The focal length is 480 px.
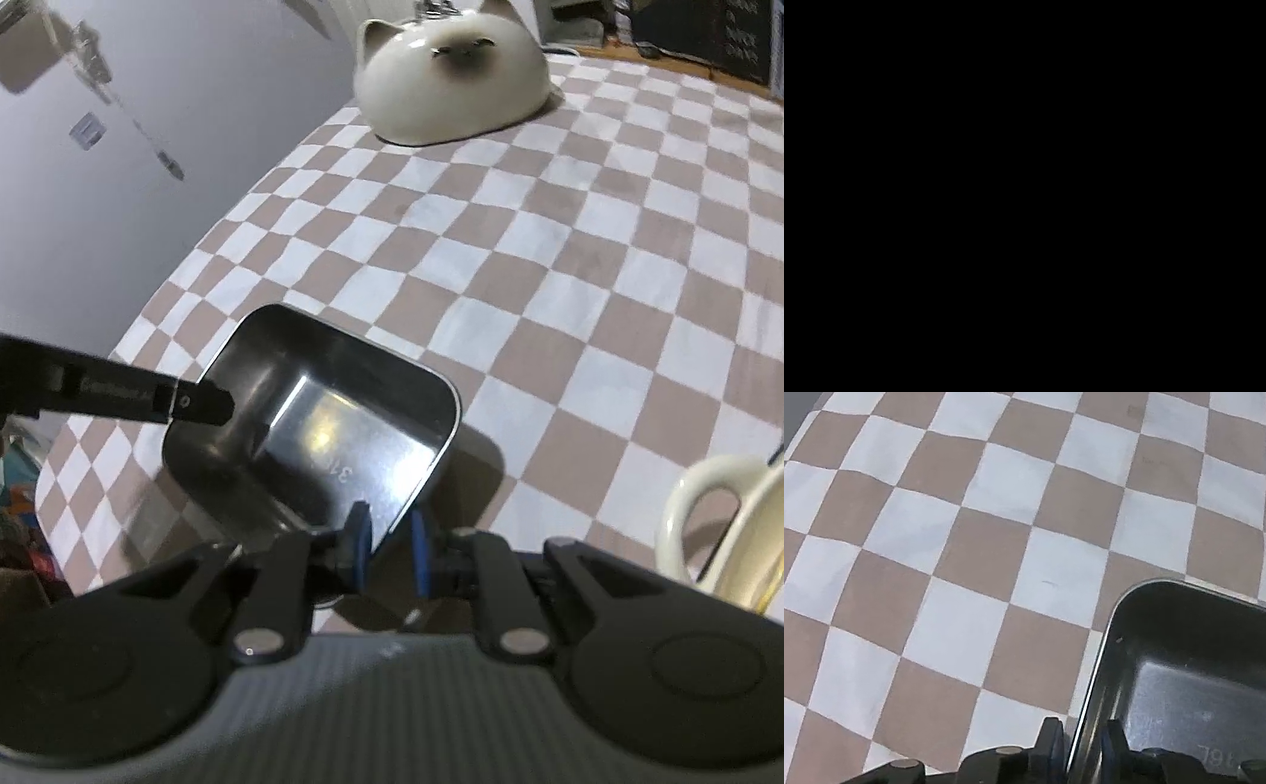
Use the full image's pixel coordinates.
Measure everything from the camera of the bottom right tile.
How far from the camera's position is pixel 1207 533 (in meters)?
0.222

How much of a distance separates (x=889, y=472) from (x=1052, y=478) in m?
0.084

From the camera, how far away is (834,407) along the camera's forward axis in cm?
25.9

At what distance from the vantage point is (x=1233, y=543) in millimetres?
220

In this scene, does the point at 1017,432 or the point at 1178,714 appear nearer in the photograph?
the point at 1178,714

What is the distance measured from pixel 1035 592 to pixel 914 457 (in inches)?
3.92

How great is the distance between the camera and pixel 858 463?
9.49 inches

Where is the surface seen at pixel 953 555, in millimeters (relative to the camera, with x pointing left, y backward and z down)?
(33, -218, -15)

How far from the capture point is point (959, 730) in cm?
18.7

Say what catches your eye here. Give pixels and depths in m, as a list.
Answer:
- bench [1023, 460]: 0.239 m
- square steel tray [1241, 703]: 0.181 m

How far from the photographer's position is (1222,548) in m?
0.218

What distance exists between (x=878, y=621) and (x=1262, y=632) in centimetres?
16.0

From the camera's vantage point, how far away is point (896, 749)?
18.4 centimetres

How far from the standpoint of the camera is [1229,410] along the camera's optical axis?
0.255 metres

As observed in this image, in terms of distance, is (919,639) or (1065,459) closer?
(919,639)

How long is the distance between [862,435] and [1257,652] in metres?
0.227

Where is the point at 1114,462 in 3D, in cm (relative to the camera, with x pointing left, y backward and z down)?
(-4.4, -23.8, -6.5)

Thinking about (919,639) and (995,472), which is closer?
(919,639)
